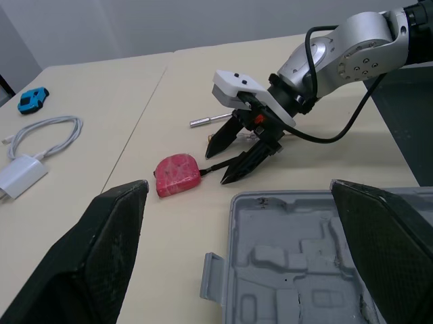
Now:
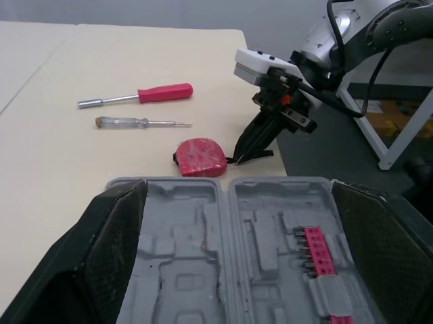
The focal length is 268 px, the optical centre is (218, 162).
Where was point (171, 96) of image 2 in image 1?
hidden
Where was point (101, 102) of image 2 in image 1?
[209, 120]
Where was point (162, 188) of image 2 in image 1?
[283, 201]
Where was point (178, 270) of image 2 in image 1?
[313, 285]
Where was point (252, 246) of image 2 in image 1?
hidden
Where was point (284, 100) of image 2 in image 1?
moved
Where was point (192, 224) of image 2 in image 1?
[320, 238]
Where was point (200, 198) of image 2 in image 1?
[324, 211]
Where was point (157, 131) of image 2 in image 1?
hidden
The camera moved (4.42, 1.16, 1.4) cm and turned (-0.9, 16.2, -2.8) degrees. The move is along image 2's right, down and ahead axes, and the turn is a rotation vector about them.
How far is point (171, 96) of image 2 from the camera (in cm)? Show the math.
Match in image 1: hidden, so can't triangulate
Depth ~ 40.8 cm
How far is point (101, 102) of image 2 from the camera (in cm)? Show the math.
Match in image 1: (209, 120)
Lens distortion: small
With the camera's turn undone = (209, 120) rotated by (0.9, -16.2, 2.8) degrees = (133, 111)
Parallax in x = 133 - 101 = 32 px
Pixels from centre = 133 - 218 = -85 px
Depth = (focal length * move right - pixels from centre * move ahead) / parallax = (268 * 4.42 - (-85) * 1.4) / 32 = (1184.56 - (-119)) / 32 = 1303.56 / 32 = 40.7 cm
